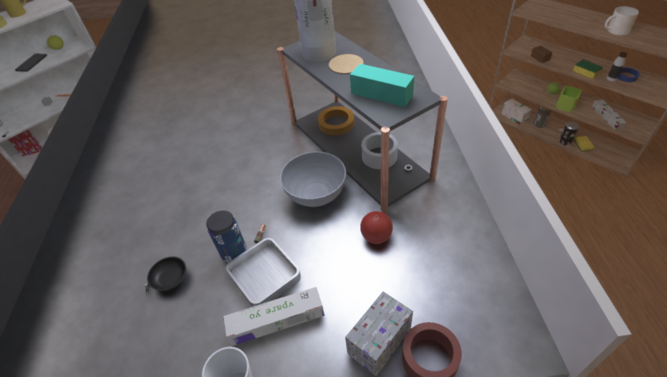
Based on this photo, what's the distance between pixel (257, 12) and pixel (330, 99) in mm? Leave out the unit.
768

Which is the more faraway one, the box located at (273, 316) or the bowl located at (313, 178)?
bowl

whether pixel (289, 166) is farther from the viewer than the jar located at (226, 235)
Answer yes or no.
Yes

Calculate the distance from the box located at (273, 316) to the jar located at (226, 235). Report lengths in mm. Leave out the unit.
200

Please determine whether pixel (401, 193) is closer to the camera than pixel (257, 12). Answer yes or no.
Yes

What's the depth to pixel (330, 99) in mm? Leave out the unit.
1375

